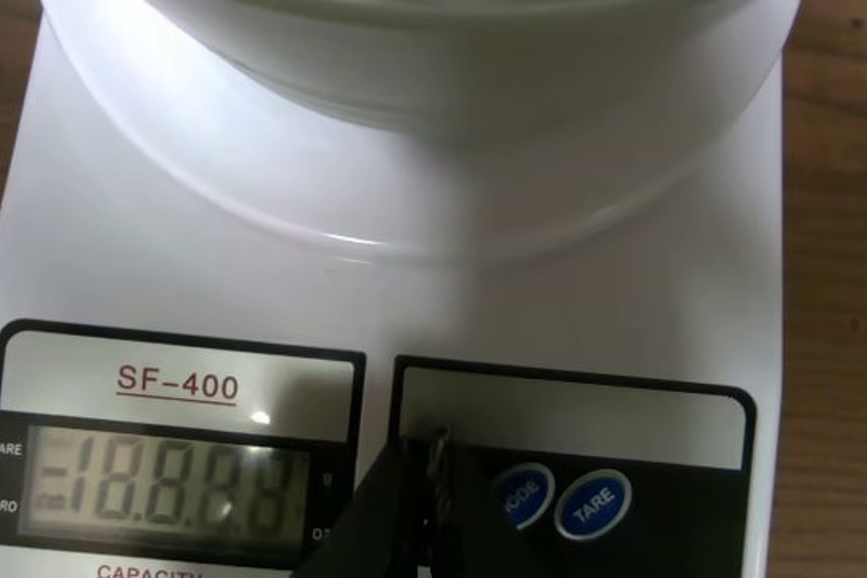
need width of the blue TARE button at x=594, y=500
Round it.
1 cm.

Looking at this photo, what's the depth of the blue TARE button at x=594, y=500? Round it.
10 cm.

